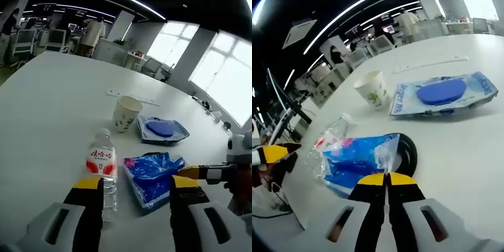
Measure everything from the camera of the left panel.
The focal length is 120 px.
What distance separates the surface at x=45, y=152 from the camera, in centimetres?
~18.8 cm

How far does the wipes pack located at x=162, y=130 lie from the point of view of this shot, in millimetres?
~384 mm

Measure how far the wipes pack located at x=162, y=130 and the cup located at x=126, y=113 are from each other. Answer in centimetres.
~16.7 cm

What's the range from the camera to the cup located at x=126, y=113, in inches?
~10.9 in

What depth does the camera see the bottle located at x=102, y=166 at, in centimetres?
~16.4 cm

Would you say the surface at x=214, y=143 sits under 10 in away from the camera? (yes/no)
no

